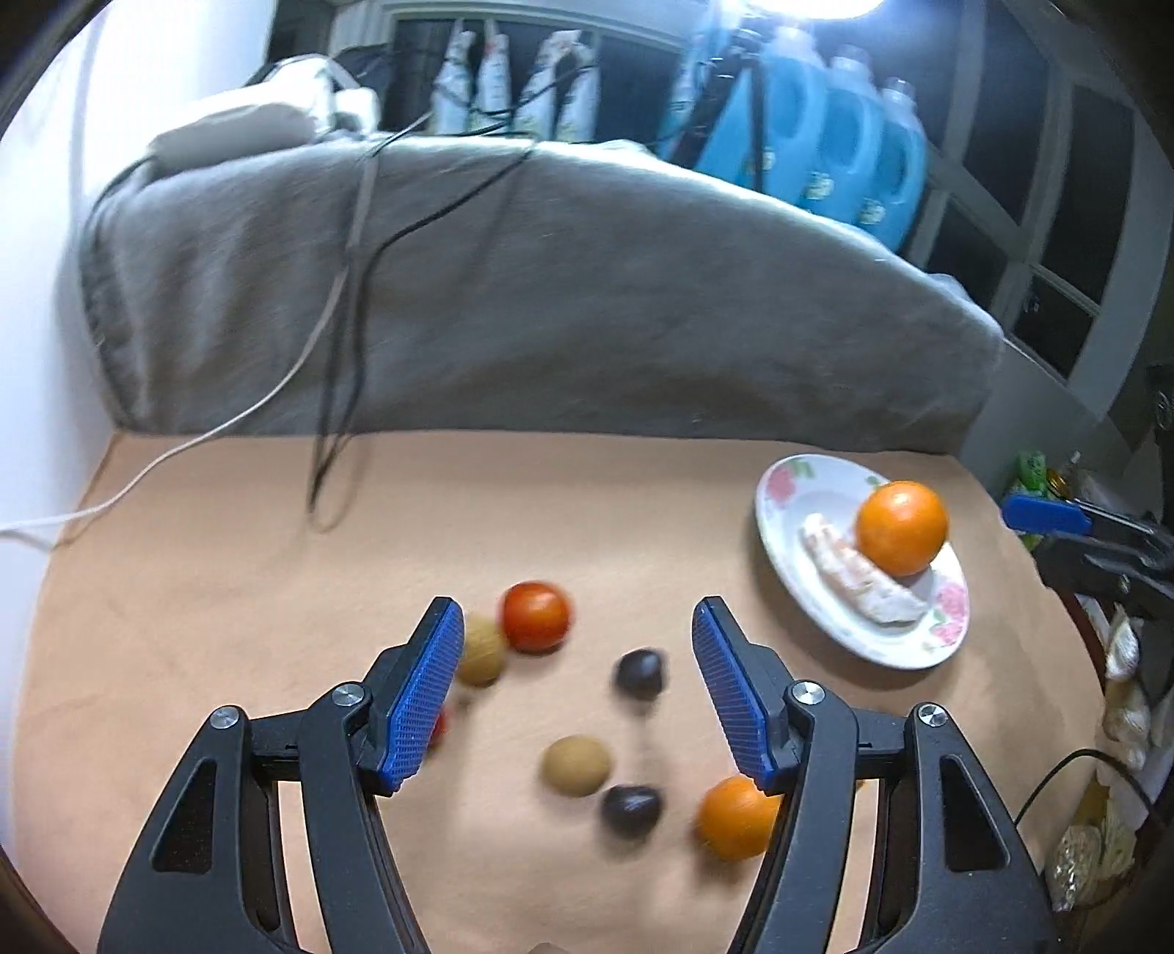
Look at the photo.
> If this photo were printed across a two-page spread, which page would the orange at (x=902, y=525) be on, right or left?
A. right
B. left
A
> If the orange at (x=902, y=525) were pushed sideways until it fit snugly against the small fruit at (x=536, y=610), which way would it travel in the photo, left or right?
A. right
B. left
B
